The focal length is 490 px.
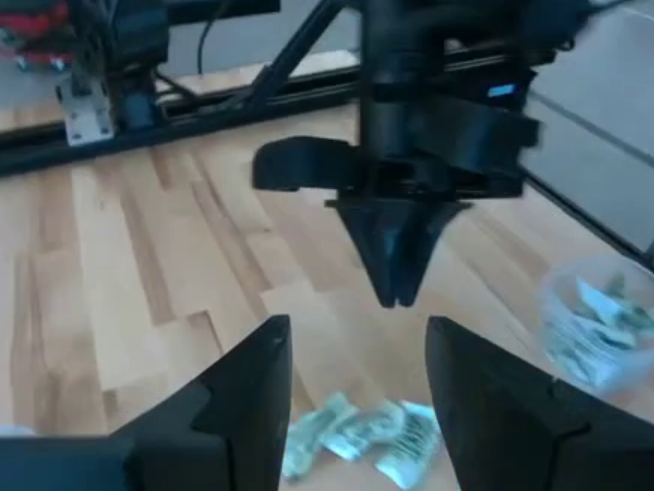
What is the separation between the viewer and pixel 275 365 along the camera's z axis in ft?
0.266

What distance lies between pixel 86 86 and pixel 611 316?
25.31 inches

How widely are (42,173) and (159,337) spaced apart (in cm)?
29.0

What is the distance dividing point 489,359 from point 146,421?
55 millimetres

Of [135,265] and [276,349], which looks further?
[135,265]

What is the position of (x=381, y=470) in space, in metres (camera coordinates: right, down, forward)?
(0.033, 0.137, 0.292)

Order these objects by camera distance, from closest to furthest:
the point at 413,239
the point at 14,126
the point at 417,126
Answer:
the point at 417,126 < the point at 413,239 < the point at 14,126

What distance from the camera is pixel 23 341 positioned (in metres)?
0.361

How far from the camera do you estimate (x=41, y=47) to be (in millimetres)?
2847

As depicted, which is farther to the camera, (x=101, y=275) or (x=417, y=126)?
(x=101, y=275)

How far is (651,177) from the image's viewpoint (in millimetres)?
2151

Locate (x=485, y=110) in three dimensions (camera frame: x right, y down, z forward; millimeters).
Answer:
(83, -71, 256)

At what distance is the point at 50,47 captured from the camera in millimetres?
2854

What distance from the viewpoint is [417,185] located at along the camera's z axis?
299mm

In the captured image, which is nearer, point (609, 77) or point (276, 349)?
point (276, 349)

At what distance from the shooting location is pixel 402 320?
386mm

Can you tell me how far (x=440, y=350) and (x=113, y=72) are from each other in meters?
0.528

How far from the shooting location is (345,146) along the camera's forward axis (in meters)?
0.265

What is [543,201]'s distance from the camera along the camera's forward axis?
508 millimetres

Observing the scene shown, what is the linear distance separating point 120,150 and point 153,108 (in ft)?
0.206

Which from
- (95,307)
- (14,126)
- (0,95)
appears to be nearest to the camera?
(95,307)

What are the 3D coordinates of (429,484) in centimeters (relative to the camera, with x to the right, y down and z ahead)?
(6.2, 14.4, 29.0)

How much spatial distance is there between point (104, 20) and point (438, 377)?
499 mm
